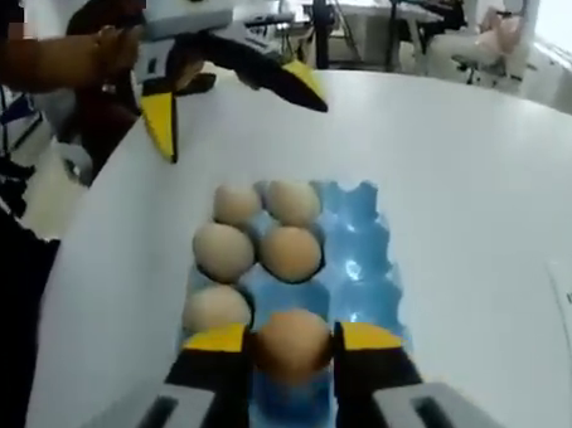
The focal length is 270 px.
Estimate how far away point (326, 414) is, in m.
0.111
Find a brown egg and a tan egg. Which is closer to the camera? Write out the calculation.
Brown egg: at (294, 343), depth ≈ 9.4 cm
Tan egg: at (291, 254), depth ≈ 16.7 cm
Depths: 9.4 < 16.7
Answer: brown egg
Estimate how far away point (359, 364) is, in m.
0.072
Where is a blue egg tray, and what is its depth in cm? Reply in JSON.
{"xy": [355, 223], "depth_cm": 21.2}
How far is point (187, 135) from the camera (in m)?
0.354
